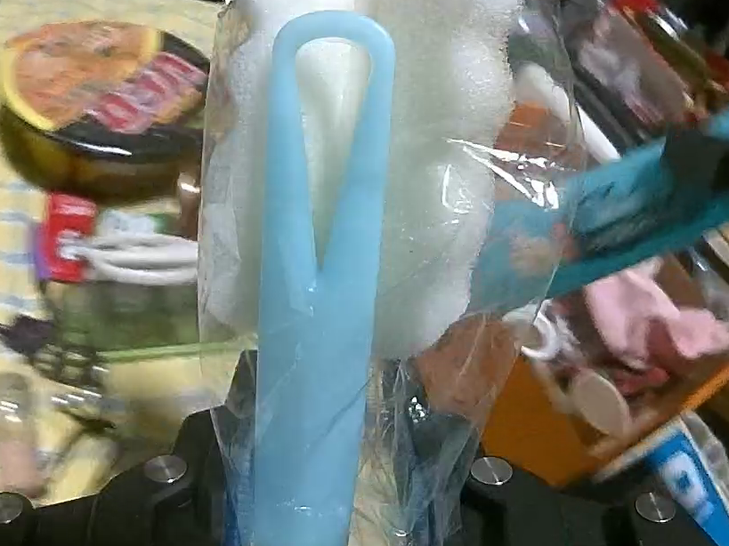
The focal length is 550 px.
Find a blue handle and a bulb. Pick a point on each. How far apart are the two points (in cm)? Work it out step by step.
Blue handle: pixel (339, 201), depth ≈ 7.2 cm
Bulb: pixel (10, 414), depth ≈ 21.2 cm
Difference across the image ≈ 17.3 cm
Depth difference = 21.2 − 7.2 = 14.0 cm
Straight-line distance = √(difference across the image² + depth difference²) = √(17.3² + 14.0²) = 22.3 cm
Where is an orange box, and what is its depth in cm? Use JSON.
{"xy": [544, 423], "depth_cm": 22.6}
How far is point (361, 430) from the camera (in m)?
0.076
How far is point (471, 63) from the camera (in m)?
0.071
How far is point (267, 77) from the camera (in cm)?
7.2
